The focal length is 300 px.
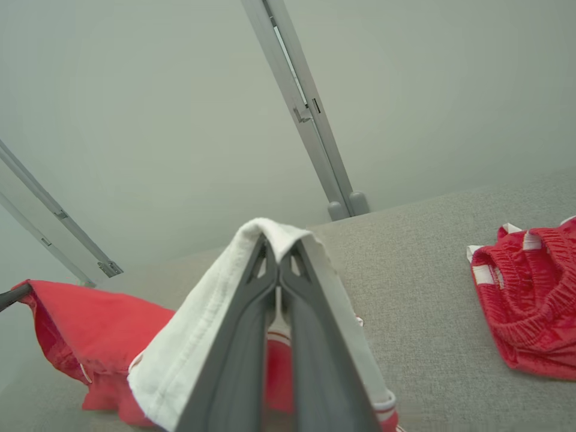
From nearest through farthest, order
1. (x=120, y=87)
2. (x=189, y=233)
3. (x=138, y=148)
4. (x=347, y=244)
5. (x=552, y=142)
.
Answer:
(x=347, y=244), (x=552, y=142), (x=120, y=87), (x=138, y=148), (x=189, y=233)

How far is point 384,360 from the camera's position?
263 mm

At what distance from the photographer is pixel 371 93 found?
619mm

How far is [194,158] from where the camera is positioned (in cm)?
77.9

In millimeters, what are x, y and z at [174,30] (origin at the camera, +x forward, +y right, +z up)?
(602, -241, 394)

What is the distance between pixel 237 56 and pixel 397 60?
32.2 cm

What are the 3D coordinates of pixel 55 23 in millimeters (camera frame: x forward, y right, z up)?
(628, -543, 452)

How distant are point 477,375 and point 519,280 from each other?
0.278 feet

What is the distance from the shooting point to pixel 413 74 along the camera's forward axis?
1.914 ft

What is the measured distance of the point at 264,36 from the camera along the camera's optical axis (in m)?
0.59

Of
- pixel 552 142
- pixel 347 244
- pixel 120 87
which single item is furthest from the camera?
pixel 120 87

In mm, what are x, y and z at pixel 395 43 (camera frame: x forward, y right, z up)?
(559, 201, 324)

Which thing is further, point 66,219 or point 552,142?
point 66,219

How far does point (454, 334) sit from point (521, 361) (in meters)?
0.05

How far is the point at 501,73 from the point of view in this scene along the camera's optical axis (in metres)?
0.56

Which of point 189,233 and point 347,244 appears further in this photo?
point 189,233

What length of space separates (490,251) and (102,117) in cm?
88.8

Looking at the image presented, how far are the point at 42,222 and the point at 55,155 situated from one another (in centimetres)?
26.5

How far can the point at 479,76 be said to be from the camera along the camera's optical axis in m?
0.57

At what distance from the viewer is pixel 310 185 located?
0.76 meters

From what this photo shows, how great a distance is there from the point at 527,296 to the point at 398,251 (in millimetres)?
136

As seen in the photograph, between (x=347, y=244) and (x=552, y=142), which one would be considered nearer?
(x=347, y=244)

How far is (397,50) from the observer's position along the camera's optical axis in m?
0.56
